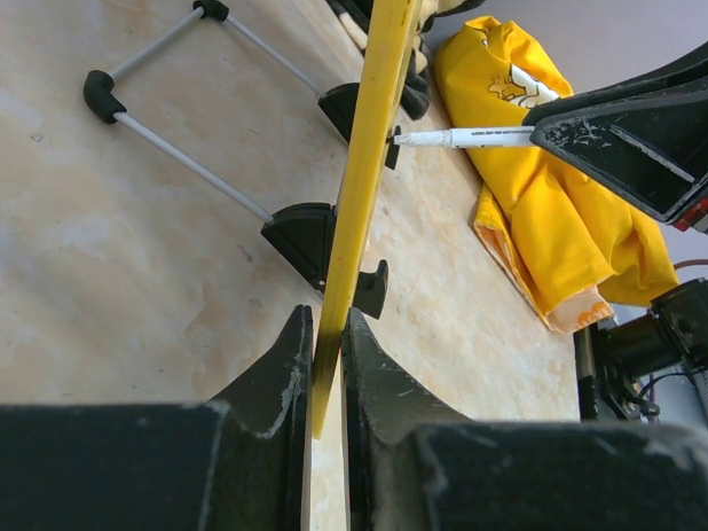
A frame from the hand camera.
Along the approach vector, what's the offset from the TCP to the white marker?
About 13.4 cm.
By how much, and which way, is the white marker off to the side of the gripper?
7.3 cm right, roughly.
